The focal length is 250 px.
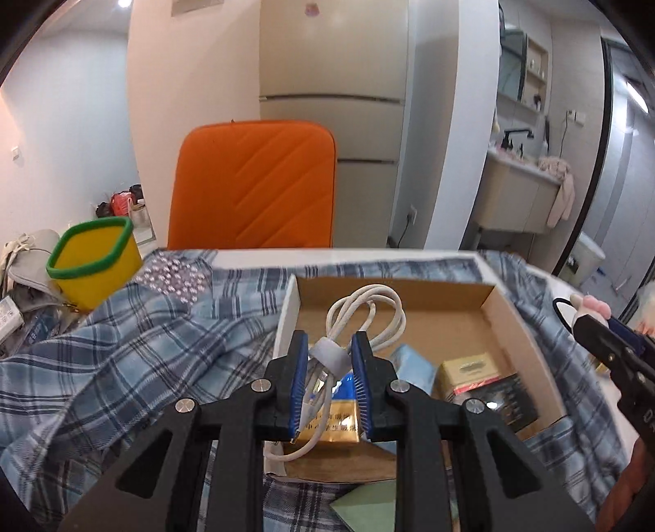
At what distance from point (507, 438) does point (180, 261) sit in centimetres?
36.1

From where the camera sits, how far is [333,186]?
0.358 metres

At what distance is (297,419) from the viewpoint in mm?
74

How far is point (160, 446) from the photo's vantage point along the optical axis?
0.049 m

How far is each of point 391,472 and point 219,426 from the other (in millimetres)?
149

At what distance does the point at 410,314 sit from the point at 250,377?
18.1 cm

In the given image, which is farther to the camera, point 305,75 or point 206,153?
point 305,75

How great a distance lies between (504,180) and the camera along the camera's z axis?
1.001 meters

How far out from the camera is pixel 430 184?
3.678 ft

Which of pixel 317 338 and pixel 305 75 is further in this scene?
pixel 305 75

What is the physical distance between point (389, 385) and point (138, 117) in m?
1.763

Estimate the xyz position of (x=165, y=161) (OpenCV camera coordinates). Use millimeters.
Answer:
(-987, -686, 1203)

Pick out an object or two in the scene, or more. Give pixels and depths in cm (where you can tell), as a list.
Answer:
- chair [254, 184]: 39.2 cm
- box [513, 334]: 21.2 cm
- shirt [123, 344]: 16.8 cm
- cable [360, 315]

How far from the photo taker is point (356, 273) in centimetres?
32.7

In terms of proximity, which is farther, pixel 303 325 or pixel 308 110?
pixel 308 110

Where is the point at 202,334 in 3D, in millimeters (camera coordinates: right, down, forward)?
(-126, 62, 230)

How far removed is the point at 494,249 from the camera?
1.831m

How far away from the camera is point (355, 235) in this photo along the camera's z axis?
1085 millimetres
